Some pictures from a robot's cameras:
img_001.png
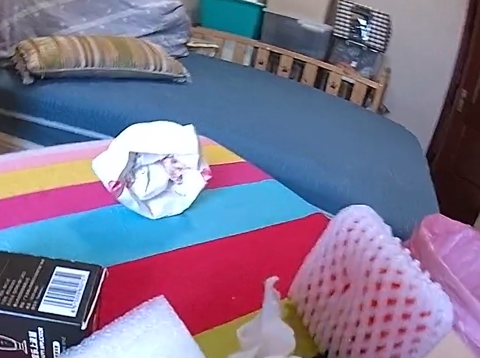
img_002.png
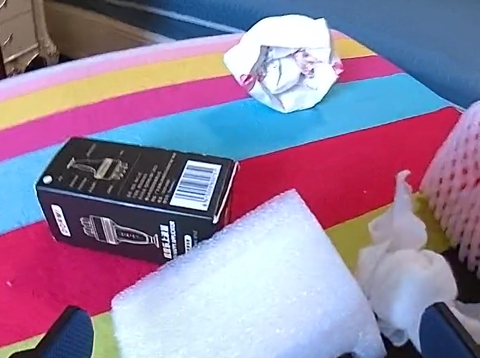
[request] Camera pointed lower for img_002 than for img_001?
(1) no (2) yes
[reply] 2
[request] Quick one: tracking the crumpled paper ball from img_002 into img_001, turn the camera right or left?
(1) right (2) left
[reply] 2
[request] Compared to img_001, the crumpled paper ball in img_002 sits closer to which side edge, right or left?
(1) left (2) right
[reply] 2
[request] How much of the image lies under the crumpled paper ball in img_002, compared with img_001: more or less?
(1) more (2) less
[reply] 1
